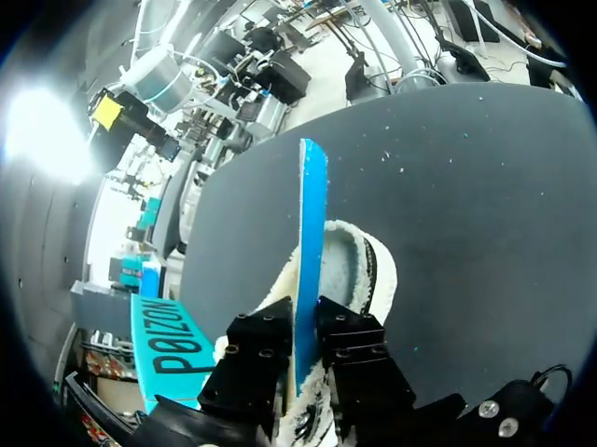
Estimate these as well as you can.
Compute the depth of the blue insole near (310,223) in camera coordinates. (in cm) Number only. 8.7
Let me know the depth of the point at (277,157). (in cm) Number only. 30.6
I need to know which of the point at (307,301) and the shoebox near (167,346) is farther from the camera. shoebox near (167,346)
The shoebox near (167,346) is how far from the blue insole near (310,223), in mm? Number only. 330
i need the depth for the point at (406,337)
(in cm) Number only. 12.1
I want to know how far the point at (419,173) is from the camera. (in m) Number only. 0.149
